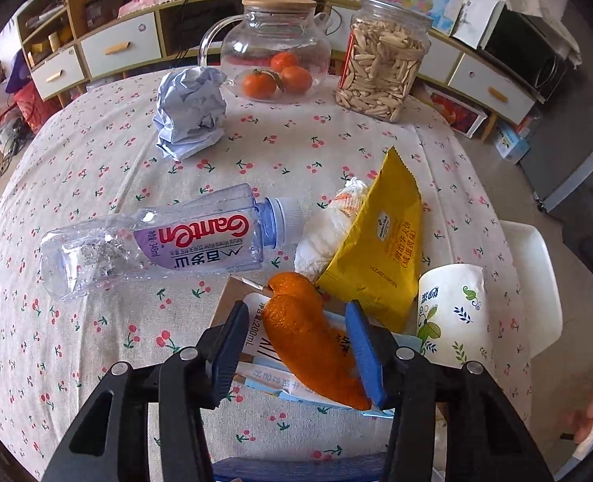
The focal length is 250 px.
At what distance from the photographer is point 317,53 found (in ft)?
0.729

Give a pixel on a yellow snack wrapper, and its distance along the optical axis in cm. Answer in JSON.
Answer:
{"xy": [382, 254], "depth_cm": 16.0}

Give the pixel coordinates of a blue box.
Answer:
[302,477]

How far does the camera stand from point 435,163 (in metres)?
0.242

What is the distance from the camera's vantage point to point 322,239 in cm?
15.4

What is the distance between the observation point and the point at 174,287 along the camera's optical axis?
0.155 metres

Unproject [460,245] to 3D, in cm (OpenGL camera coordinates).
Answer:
(15.7, -0.4, -19.5)

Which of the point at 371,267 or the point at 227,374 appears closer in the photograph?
the point at 227,374

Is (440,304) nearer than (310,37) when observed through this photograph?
Yes

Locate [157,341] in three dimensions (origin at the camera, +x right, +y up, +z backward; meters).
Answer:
(-0.094, -0.067, -0.137)

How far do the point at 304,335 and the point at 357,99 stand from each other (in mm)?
268

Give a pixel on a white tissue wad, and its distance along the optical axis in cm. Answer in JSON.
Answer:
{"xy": [326, 231], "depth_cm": 15.6}

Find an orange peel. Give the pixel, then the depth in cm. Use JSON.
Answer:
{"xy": [306, 342], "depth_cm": 10.7}

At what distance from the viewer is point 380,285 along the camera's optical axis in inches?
5.87

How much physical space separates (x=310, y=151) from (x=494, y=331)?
0.819ft

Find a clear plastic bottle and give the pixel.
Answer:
(163,239)

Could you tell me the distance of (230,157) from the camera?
21.3 cm

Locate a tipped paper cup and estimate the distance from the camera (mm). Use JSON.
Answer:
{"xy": [449, 314], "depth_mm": 116}

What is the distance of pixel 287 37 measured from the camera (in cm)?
19.7

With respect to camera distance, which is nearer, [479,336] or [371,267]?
[479,336]

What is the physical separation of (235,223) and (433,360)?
131 mm

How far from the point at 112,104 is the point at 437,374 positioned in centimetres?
44.8

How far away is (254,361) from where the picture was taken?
4.64 inches
